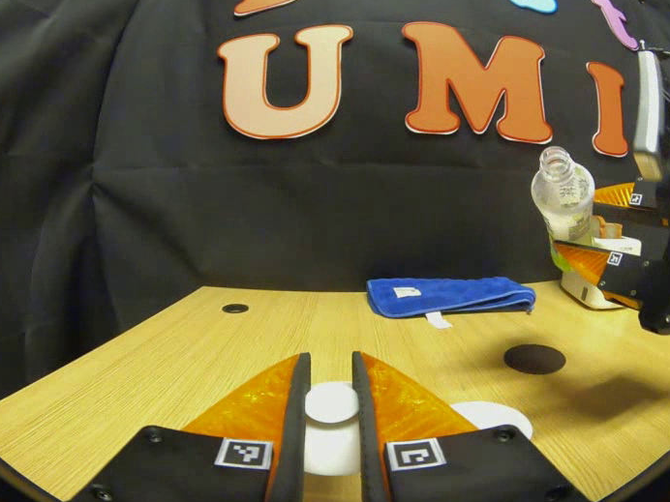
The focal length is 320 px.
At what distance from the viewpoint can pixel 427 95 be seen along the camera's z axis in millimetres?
571

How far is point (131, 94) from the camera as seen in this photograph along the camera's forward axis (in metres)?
0.550

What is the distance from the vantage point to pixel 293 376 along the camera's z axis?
4.82 inches

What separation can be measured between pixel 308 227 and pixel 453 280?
0.366 m

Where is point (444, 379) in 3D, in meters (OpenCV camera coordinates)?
(0.145, 0.195, 0.360)

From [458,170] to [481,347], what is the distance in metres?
0.419

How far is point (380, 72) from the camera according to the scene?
572mm

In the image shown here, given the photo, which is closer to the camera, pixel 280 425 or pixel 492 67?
pixel 280 425

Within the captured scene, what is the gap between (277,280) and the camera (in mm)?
730

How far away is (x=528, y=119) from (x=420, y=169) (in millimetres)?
300

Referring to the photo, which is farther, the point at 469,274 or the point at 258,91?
the point at 469,274

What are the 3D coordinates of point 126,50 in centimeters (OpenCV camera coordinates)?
(-55.2, -58.8, 50.7)

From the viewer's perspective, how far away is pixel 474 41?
510 mm

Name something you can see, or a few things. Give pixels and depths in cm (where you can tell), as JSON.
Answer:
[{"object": "open white teacup", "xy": [503, 417]}, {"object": "bottle", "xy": [561, 199]}, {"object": "folded blue cloth", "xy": [448, 296], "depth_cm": 62.6}, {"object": "white teacup lid", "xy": [331, 402], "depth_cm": 10.7}, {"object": "wooden table", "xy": [172, 367], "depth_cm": 35.8}, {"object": "dark round coaster", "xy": [533, 359], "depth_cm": 37.0}]

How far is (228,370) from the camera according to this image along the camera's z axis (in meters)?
0.376

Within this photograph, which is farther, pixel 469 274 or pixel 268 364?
pixel 469 274

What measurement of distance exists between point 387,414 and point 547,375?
1.239 ft

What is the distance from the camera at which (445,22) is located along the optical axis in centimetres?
50.4
